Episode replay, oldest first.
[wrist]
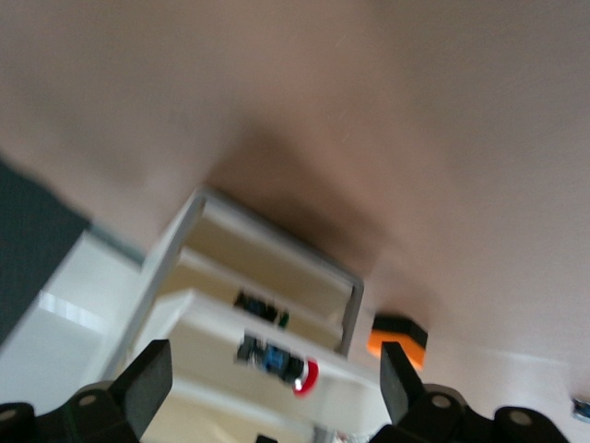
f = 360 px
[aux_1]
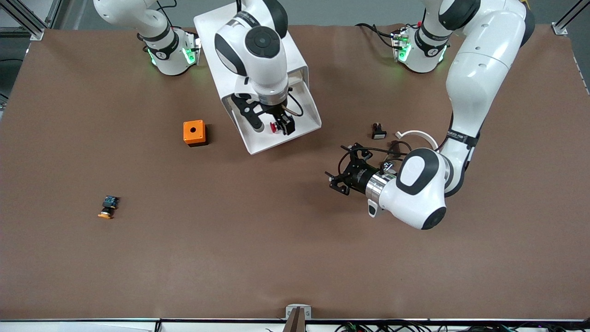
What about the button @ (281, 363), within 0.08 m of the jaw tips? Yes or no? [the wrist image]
no

